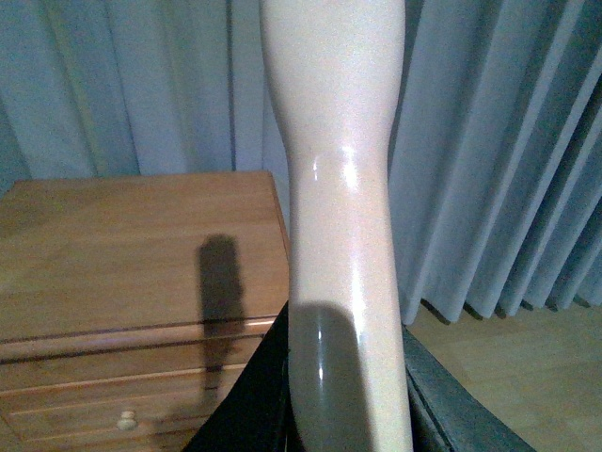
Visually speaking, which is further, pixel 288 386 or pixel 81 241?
pixel 81 241

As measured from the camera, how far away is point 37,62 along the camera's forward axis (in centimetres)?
58.0

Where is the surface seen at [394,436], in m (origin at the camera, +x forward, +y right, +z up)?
(0.066, 0.017, -0.037)

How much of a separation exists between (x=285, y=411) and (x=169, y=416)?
538mm

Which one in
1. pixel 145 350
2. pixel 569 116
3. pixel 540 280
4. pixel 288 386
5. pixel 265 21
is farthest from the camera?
pixel 540 280

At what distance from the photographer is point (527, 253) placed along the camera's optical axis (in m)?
0.958

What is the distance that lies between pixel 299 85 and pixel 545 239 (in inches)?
40.35

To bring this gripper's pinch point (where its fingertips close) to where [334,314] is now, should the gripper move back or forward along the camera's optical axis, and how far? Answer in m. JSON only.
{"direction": "back", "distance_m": 0.030}

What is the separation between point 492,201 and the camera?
829mm

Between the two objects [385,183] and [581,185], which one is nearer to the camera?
[385,183]

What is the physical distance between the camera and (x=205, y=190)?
27.05 inches

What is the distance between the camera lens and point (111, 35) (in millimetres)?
590

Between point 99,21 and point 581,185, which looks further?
point 581,185

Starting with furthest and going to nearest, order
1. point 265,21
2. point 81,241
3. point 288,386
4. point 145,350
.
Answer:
1. point 81,241
2. point 145,350
3. point 265,21
4. point 288,386

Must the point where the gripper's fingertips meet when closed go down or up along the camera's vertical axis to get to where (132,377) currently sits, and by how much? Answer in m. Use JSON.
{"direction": "down", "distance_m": 0.161}

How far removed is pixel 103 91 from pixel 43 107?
0.325ft

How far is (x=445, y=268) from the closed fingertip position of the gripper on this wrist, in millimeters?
976

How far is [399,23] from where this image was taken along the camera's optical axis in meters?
0.094

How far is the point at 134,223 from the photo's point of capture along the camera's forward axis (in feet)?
1.959

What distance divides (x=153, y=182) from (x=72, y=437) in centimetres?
42.5

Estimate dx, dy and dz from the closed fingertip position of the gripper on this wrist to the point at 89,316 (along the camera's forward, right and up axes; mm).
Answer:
(329, -252, -77)

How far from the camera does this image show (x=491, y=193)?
0.826 meters

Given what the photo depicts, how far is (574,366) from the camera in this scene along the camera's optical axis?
3.060 feet

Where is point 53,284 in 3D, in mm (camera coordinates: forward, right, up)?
(473, -316, -69)

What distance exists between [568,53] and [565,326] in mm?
732

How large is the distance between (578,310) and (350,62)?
4.320 feet

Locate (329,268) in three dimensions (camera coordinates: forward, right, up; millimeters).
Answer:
(74, 6, -8)
